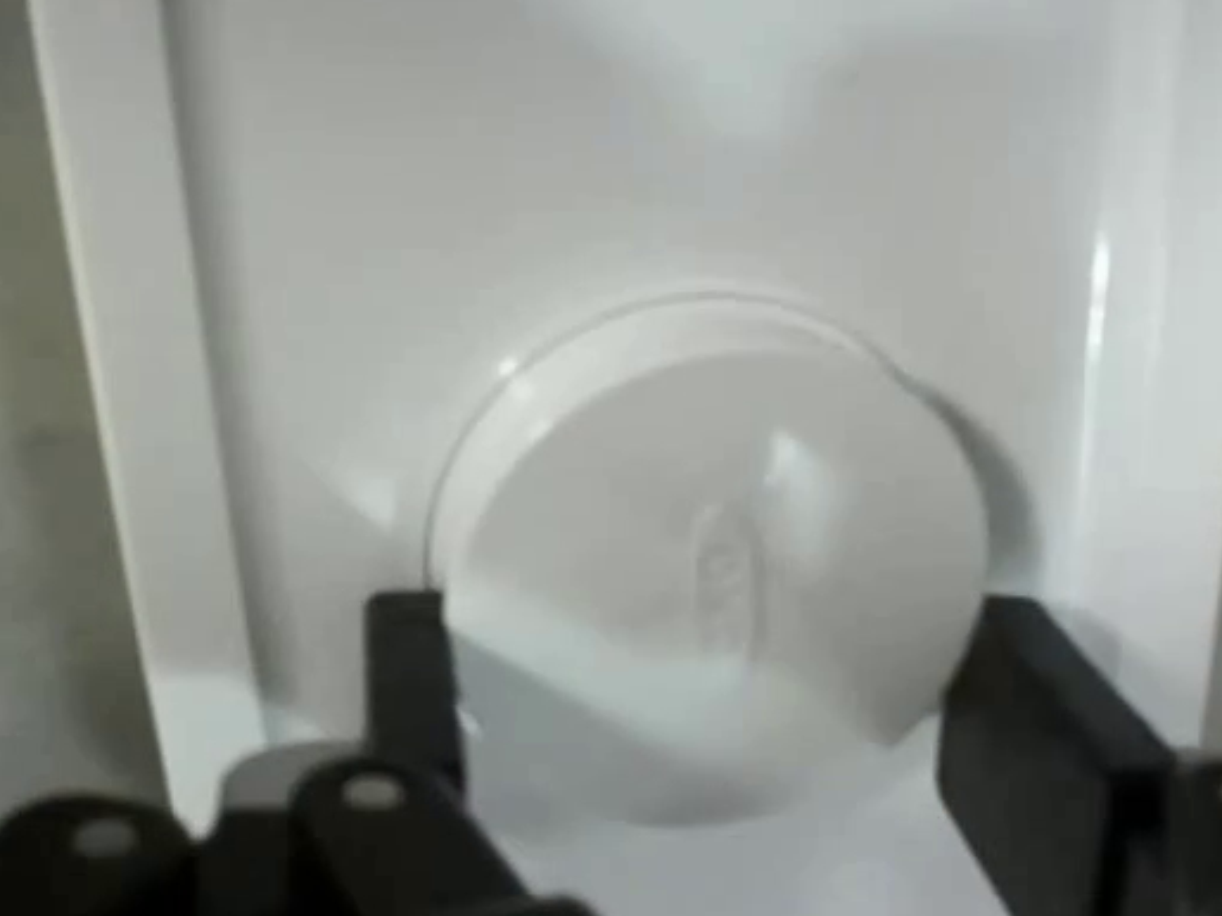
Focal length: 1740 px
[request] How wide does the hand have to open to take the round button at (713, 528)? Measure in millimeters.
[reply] My estimate is 50 mm.
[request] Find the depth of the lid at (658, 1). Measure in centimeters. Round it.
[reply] Maybe 15 cm.
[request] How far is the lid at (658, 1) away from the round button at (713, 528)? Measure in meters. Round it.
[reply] Around 0.05 m.
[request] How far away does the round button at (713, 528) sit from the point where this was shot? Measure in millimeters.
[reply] 157 mm or so.
